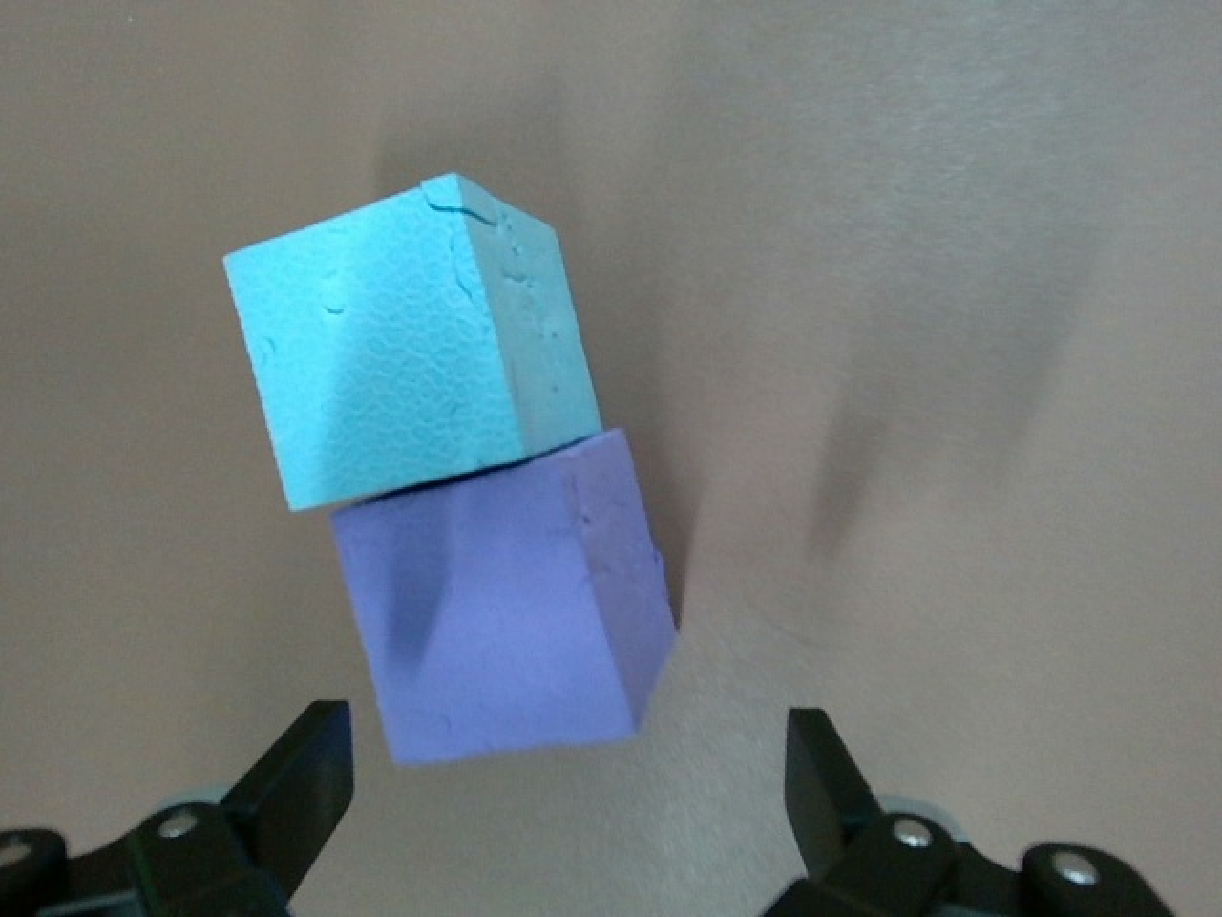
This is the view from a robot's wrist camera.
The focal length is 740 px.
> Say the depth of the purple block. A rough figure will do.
162 mm
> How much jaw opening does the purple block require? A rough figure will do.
79 mm
